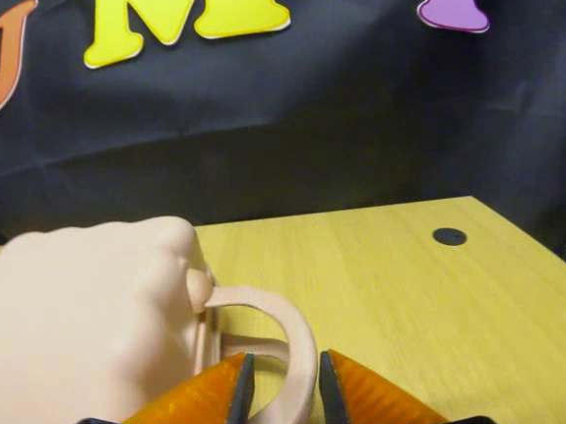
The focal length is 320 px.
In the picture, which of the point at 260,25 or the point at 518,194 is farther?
the point at 518,194

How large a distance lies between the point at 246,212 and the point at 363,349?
30.4 centimetres

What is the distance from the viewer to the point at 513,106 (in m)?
0.398

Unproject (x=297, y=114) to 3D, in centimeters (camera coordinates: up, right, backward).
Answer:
(15.1, 1.9, -40.6)

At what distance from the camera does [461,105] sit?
0.400m

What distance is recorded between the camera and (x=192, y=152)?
1.400 ft

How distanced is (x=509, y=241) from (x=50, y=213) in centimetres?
75.0

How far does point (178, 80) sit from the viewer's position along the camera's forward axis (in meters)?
0.381

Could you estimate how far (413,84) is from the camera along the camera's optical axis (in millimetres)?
387

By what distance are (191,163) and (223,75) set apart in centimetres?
15.0

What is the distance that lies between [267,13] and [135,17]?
0.655 ft

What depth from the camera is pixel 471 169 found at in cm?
44.8

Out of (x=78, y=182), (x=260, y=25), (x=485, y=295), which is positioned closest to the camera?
(x=485, y=295)

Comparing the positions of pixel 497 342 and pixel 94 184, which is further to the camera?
pixel 94 184

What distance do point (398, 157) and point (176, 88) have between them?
340 millimetres

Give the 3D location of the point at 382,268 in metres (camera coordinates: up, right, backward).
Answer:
(-0.072, 0.113, -0.337)

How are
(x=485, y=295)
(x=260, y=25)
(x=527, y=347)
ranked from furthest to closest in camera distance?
1. (x=260, y=25)
2. (x=485, y=295)
3. (x=527, y=347)

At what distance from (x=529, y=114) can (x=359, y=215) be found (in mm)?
385

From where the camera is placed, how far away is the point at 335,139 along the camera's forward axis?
0.424 metres

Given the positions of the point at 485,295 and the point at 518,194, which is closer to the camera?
the point at 485,295

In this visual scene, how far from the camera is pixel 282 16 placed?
1.138 ft

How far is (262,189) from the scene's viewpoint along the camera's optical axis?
0.458 meters

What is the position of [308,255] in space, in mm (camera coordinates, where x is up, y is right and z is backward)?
(-61, 32, -381)
